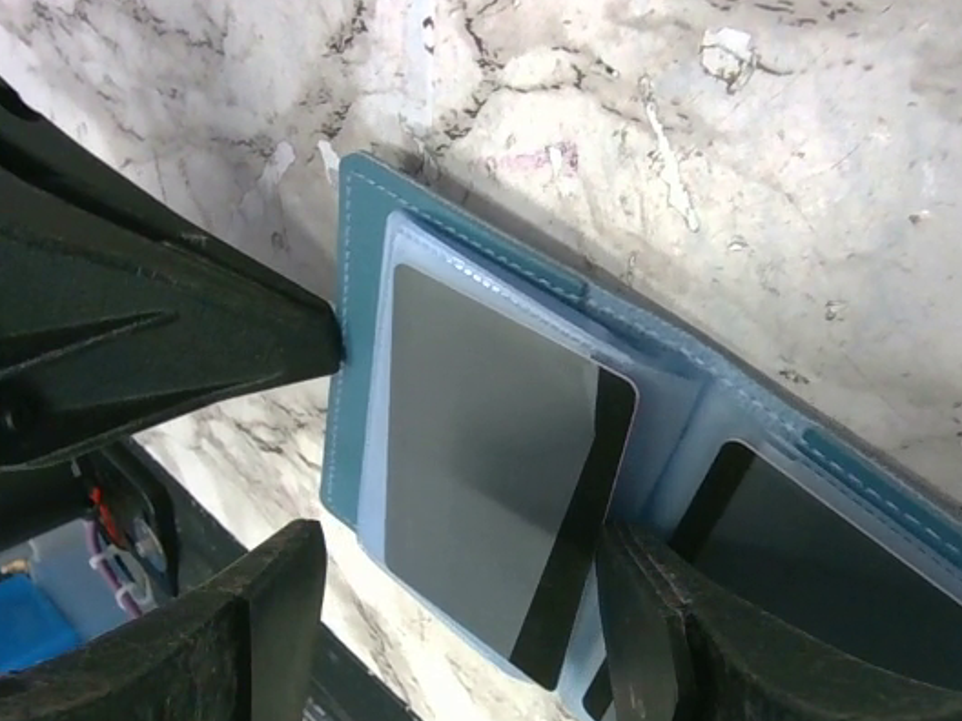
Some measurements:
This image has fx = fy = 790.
1. Check which is nearer my gripper tips — the darker card near (x=835, y=578) or the grey credit card near (x=487, y=452).
A. the darker card
B. the grey credit card
B. the grey credit card
